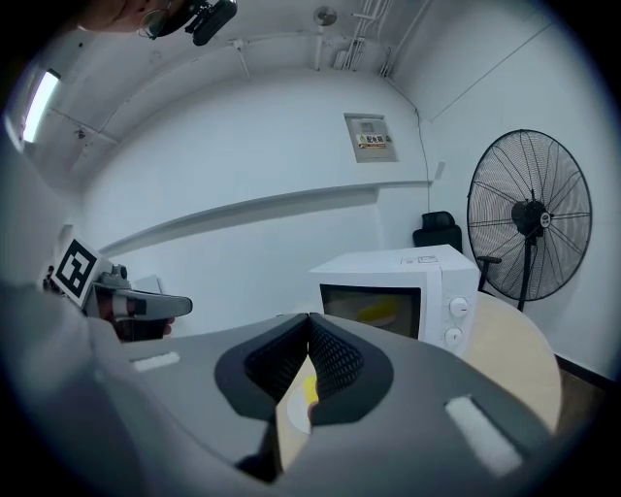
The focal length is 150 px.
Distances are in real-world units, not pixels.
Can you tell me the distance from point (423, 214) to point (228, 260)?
1889 millimetres

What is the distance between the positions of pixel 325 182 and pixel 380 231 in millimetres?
693

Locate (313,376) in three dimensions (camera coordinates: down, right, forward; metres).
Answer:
(0.341, 0.007, 0.300)

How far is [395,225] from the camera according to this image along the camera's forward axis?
1244mm

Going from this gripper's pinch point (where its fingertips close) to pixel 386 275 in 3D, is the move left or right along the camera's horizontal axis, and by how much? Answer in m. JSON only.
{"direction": "right", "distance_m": 0.176}

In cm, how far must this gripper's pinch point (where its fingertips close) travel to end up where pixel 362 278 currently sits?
27.0

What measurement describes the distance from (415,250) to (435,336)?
291mm

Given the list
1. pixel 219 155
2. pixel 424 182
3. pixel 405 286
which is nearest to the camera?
pixel 405 286

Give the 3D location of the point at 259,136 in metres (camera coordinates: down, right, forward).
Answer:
(-0.944, -0.453, 1.083)

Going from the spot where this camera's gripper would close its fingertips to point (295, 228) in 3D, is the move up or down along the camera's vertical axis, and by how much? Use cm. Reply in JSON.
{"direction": "up", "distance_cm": 18.5}

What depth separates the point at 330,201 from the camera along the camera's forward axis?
50.86 inches

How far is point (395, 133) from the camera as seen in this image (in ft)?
3.805

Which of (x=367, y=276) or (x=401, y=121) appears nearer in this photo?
(x=367, y=276)

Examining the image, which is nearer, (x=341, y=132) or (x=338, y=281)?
(x=338, y=281)

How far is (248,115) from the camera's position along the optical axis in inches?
41.93

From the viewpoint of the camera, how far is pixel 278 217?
127.1 cm

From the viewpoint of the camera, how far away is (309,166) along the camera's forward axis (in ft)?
3.673

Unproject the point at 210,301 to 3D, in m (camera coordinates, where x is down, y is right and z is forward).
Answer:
(0.586, -1.018, 1.251)

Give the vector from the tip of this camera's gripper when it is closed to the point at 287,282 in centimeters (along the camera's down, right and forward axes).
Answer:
(30.7, -20.5, 119.0)

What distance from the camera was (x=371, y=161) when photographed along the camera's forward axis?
1170 mm

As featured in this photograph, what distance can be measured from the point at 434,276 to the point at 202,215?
5.242 ft

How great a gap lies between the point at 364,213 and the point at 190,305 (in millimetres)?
1382

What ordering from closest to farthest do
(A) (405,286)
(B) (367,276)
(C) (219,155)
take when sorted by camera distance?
1. (A) (405,286)
2. (B) (367,276)
3. (C) (219,155)

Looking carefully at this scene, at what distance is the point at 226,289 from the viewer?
125.9 centimetres

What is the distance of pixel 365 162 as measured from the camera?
1163mm

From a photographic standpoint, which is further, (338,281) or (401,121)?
(401,121)

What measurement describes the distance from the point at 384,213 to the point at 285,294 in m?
1.187
